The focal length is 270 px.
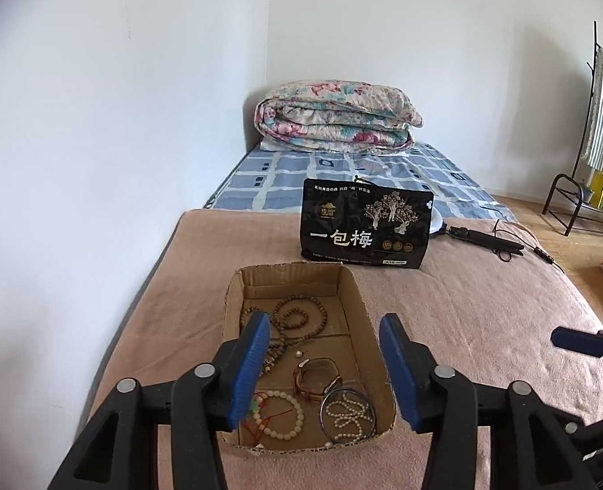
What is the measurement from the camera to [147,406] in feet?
0.221

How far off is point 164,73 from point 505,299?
2.669 ft

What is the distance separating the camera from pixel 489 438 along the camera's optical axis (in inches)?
8.44

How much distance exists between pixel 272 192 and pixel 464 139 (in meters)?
1.499

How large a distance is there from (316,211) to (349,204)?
0.193 ft

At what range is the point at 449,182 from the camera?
0.967 meters

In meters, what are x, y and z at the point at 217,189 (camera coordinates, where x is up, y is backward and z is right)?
(0.181, -0.855, -0.275)

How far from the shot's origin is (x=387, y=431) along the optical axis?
0.203m

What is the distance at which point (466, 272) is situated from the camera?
484 millimetres

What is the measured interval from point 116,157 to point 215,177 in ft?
1.602

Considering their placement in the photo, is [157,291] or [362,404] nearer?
[362,404]

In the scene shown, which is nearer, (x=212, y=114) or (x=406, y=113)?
(x=212, y=114)

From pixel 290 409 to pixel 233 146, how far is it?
93.8 cm

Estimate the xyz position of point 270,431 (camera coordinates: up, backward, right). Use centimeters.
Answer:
(-20.2, -24.8, -3.8)

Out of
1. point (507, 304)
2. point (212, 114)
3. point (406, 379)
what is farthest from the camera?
point (212, 114)

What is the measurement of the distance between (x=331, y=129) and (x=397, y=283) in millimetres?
870

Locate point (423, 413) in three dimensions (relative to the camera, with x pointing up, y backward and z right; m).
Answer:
(-0.050, -0.064, 0.035)

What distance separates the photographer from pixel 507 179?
5.390ft

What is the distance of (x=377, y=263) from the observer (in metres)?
0.493

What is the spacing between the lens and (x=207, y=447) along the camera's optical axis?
0.168ft

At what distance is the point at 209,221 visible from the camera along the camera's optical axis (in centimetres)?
60.5

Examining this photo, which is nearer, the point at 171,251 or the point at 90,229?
the point at 90,229

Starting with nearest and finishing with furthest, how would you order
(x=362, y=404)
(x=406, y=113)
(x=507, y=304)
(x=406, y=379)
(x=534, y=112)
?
(x=406, y=379) < (x=362, y=404) < (x=507, y=304) < (x=406, y=113) < (x=534, y=112)
